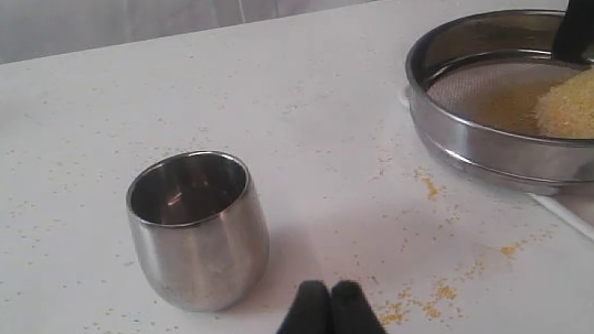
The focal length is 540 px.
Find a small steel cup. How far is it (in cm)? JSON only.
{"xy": [199, 229], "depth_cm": 26.4}
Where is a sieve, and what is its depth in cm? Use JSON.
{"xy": [499, 146], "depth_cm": 34.8}
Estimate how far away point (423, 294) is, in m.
0.311
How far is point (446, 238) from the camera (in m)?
0.348
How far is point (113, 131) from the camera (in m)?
0.492
